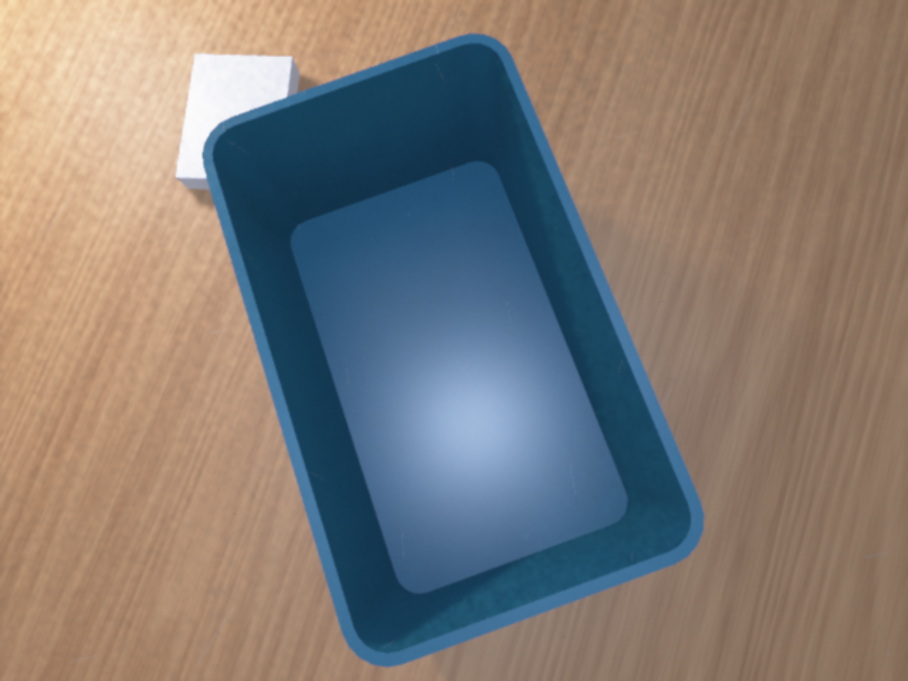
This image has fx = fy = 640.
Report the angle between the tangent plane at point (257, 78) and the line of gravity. 90 degrees
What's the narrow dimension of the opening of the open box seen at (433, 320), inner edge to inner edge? 21 cm
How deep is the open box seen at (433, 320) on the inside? 17 cm
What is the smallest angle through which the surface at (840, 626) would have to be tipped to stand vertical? 90 degrees
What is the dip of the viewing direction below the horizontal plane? 79 degrees
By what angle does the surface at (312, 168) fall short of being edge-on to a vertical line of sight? 0 degrees
